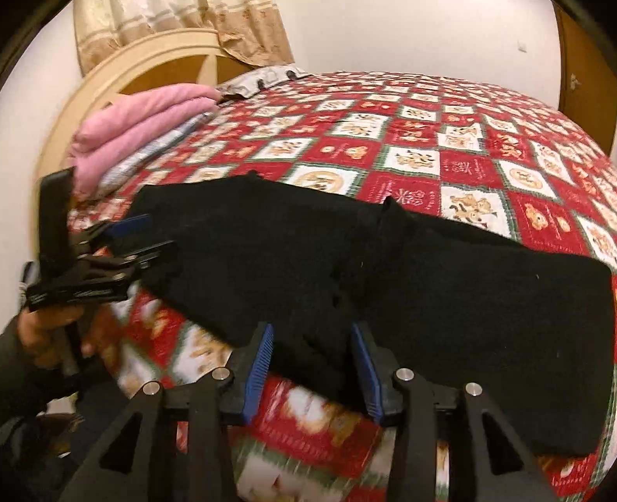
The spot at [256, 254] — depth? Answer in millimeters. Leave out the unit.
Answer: 184
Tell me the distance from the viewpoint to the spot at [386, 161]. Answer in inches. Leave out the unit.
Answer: 10.9
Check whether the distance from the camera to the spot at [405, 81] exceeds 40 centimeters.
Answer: yes
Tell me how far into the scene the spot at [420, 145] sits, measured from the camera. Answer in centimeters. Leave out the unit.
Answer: 30.5
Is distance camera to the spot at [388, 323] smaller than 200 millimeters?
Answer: yes
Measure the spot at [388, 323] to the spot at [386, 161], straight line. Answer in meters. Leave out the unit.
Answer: 0.224
